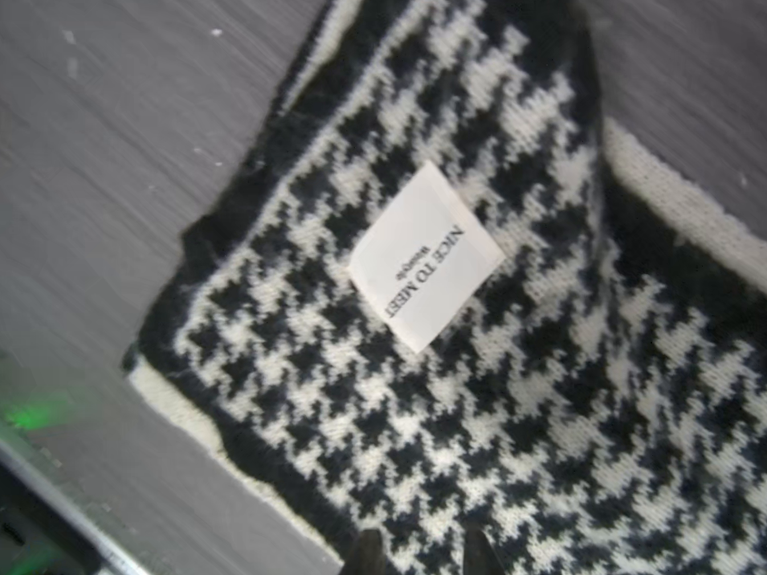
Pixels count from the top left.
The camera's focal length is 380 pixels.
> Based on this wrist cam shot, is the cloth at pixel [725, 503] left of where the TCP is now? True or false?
False
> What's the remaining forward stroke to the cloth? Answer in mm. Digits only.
37
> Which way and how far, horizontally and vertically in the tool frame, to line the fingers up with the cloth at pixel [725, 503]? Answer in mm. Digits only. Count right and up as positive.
[105, -28]
